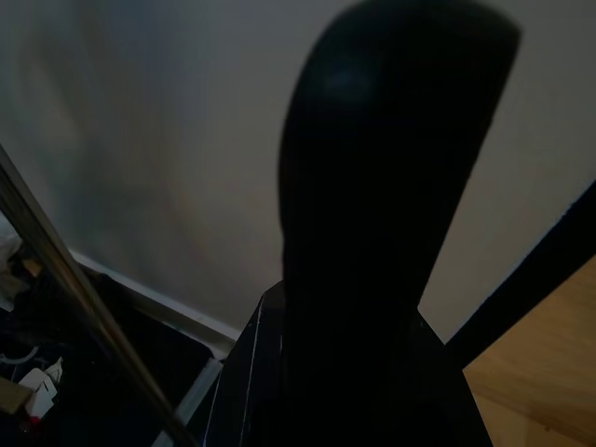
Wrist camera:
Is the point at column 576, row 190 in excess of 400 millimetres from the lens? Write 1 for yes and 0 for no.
0
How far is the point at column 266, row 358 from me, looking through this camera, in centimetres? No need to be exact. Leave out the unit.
8
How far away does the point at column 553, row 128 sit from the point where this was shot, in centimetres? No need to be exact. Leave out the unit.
27
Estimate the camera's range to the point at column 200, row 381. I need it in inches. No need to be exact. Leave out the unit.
25
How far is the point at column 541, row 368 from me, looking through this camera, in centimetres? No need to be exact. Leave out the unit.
83
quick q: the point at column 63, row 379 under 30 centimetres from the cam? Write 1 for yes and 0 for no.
0
